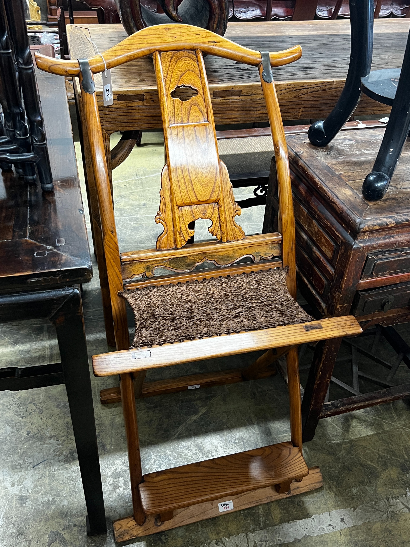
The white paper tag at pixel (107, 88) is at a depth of 152.5cm.
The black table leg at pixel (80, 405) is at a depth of 144.2cm.
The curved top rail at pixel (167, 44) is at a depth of 152.2cm.
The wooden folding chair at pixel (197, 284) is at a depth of 162.3cm.
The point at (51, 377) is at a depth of 139.4cm.
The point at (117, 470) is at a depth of 181.8cm.
